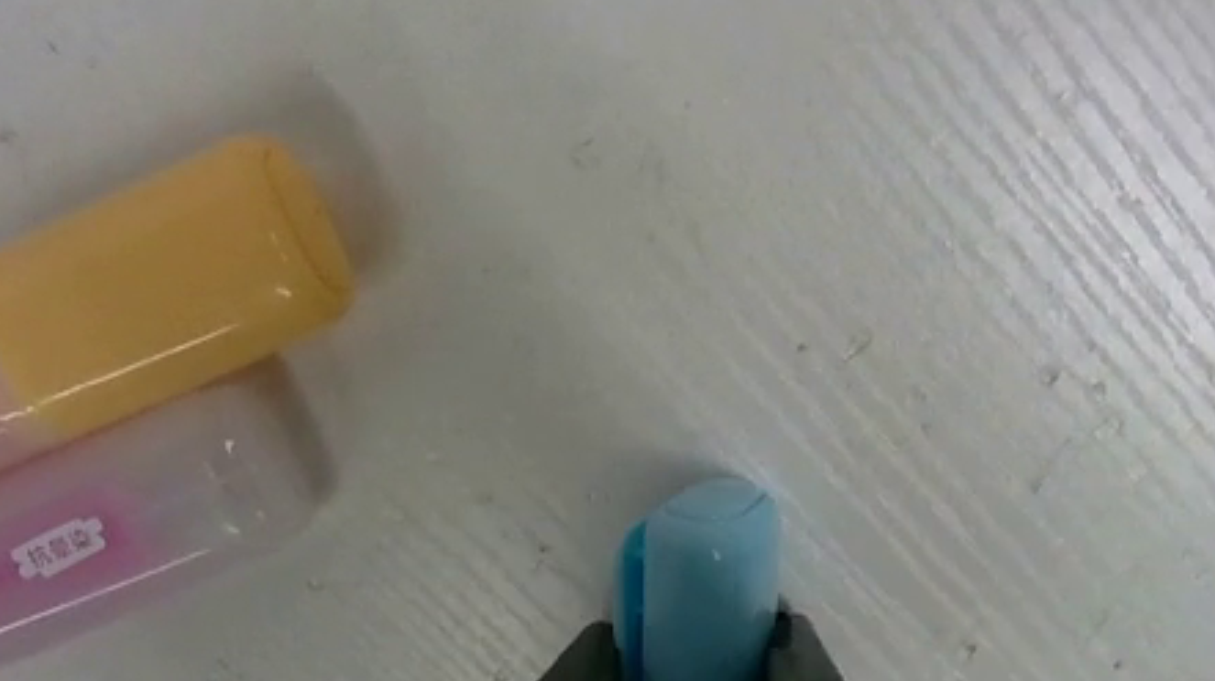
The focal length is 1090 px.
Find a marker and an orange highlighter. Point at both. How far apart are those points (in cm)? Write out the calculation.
Marker: at (694, 616), depth ~ 12.7 cm
Orange highlighter: at (213, 262), depth ~ 12.2 cm
Offset across the image ~ 6.8 cm
Depth offset = 12.7 - 12.2 = 0.5 cm
Total distance = sqrt(offset across the image**2 + depth offset**2) = sqrt(6.8**2 + 0.5**2) = 6.8 cm
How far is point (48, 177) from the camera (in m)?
0.14
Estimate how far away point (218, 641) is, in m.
0.15
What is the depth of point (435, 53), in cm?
13.0
